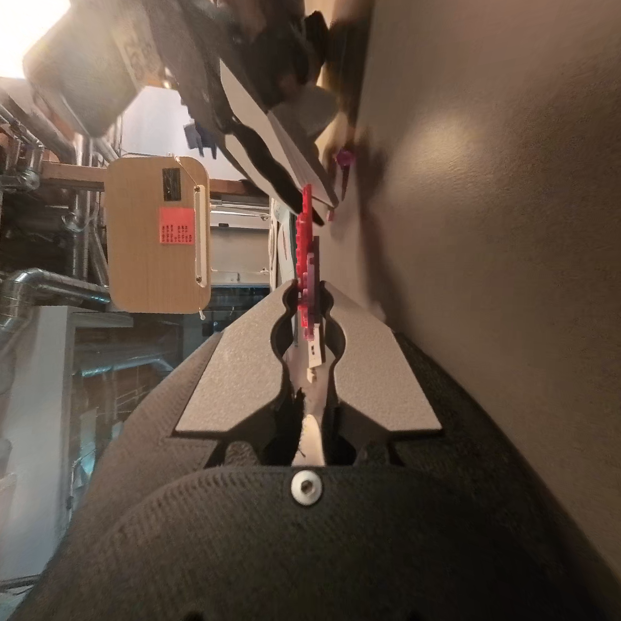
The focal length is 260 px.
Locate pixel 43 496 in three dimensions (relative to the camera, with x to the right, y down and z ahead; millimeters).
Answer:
(-2372, 1651, 2315)

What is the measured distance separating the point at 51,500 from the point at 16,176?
9.426ft

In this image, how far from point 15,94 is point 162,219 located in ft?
9.681

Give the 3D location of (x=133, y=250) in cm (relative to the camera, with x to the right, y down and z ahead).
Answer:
(-39.8, -13.6, 58.6)

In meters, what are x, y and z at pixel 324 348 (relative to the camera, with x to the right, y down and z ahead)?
(0.012, 0.032, 0.218)

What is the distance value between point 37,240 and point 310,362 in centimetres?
414.0

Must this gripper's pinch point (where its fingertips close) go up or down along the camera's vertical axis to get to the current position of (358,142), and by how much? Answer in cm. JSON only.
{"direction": "up", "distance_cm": 8.2}

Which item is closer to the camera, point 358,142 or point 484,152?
point 484,152

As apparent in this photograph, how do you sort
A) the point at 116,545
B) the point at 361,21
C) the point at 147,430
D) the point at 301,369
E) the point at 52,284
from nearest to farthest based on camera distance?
the point at 116,545 < the point at 147,430 < the point at 361,21 < the point at 301,369 < the point at 52,284

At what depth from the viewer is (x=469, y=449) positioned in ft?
0.198

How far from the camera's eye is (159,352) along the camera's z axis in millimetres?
4967

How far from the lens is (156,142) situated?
466.8 centimetres

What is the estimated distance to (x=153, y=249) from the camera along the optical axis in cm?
58.4

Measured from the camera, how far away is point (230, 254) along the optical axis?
13.986 feet

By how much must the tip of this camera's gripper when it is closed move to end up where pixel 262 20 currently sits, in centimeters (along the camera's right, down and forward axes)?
(-2.9, -16.1, 0.7)

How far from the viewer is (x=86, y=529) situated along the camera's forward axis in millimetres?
48

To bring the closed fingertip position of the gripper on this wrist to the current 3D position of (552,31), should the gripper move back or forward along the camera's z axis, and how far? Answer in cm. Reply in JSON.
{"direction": "back", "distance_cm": 9.8}

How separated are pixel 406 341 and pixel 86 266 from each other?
410.3 centimetres

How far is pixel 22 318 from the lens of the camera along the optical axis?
225.6cm

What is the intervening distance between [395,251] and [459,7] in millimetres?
74

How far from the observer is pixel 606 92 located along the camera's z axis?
4.6 cm

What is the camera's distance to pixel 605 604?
0.046 meters

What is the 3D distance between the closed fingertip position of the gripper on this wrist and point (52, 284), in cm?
344.4

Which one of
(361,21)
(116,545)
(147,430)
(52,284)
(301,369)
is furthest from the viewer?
(52,284)

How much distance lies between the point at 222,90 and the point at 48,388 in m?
3.350

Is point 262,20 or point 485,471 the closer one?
point 485,471

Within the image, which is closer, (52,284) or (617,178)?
(617,178)
